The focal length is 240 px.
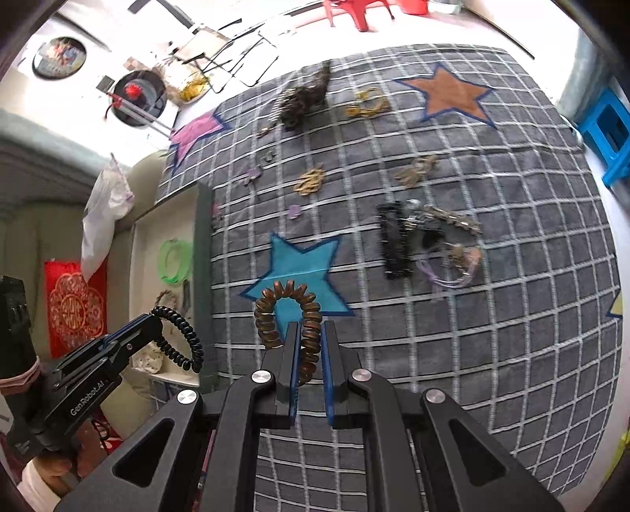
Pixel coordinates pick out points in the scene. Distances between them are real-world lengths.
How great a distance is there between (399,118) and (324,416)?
0.367 m

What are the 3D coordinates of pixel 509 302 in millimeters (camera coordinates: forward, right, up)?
(176, 198, -33)

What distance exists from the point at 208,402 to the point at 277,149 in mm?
331

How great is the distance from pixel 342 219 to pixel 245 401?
226 mm

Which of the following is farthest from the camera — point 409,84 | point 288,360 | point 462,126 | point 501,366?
point 409,84

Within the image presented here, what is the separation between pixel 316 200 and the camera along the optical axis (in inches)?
10.89

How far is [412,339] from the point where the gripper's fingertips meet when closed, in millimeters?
132

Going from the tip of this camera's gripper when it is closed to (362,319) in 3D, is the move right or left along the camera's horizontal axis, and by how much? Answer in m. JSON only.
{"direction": "right", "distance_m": 0.053}

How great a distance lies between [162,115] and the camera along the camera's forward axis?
1.381 metres

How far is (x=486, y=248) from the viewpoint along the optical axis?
195 millimetres

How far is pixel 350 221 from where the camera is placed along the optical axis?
25.6 cm

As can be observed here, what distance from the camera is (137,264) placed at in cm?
39.0

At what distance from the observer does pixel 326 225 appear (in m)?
0.266

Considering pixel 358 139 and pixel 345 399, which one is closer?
pixel 345 399

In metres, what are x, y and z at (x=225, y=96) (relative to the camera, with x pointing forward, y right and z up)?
(1.374, -0.614, 1.267)

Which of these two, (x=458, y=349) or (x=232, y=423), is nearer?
(x=232, y=423)

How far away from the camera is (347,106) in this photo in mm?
285

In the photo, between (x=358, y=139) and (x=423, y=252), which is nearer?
(x=423, y=252)

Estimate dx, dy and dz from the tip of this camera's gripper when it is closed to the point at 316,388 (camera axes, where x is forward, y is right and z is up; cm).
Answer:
(10.8, 0.7, -9.1)

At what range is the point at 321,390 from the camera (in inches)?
9.27

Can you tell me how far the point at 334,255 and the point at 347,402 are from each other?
19.8cm

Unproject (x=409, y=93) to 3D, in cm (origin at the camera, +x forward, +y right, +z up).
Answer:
(25.2, 14.1, 24.6)

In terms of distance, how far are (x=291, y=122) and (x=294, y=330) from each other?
294 mm

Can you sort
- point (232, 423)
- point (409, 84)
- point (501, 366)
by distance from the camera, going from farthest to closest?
point (409, 84)
point (501, 366)
point (232, 423)

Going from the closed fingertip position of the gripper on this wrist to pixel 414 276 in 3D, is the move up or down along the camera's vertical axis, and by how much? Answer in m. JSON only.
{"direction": "up", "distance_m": 0.029}

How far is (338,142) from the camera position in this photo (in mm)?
279

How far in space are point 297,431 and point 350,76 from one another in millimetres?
512
